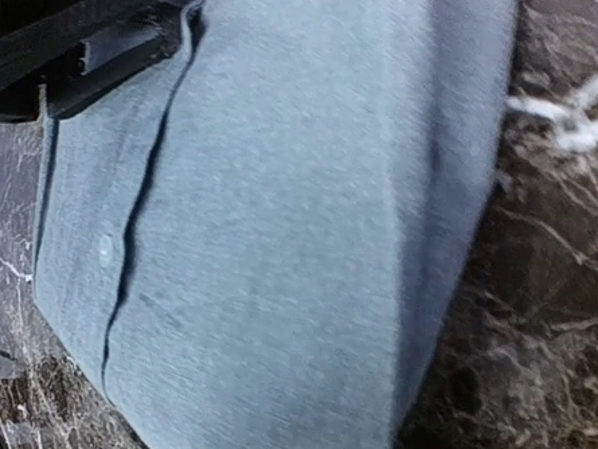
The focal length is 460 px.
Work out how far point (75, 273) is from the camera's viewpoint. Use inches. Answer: Around 7.3 inches.
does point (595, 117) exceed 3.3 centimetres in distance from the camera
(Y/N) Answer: Y
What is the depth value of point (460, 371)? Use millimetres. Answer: Roughly 97 millimetres from the viewpoint.
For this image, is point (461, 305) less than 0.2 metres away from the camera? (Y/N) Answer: Y
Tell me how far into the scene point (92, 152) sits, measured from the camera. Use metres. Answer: The camera is 0.194 metres from point (92, 152).
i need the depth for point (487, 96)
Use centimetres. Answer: Depth: 9.0 centimetres.
